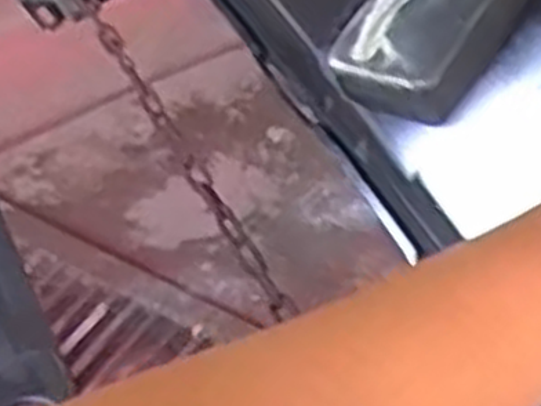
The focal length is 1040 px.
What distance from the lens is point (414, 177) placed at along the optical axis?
37.6cm

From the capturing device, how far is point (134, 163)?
2.10m

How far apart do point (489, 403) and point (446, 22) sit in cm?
16.5

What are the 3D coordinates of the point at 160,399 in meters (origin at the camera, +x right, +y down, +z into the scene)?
(-0.025, 0.047, 0.257)

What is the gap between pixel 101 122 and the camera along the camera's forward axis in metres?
2.31

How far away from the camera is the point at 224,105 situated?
7.140 ft

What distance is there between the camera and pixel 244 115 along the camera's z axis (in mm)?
2199

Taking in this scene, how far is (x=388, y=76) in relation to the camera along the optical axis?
1.217 feet

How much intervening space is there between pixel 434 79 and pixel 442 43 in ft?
0.05

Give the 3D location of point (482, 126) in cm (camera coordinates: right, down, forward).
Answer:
(7.8, -2.9, 38.2)

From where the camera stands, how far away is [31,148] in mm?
2248

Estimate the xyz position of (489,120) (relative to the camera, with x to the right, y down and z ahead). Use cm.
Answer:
(8.1, -3.1, 38.2)

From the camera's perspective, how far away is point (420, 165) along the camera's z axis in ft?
1.24

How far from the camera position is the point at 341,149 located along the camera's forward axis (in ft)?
1.37

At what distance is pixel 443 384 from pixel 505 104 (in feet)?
0.53
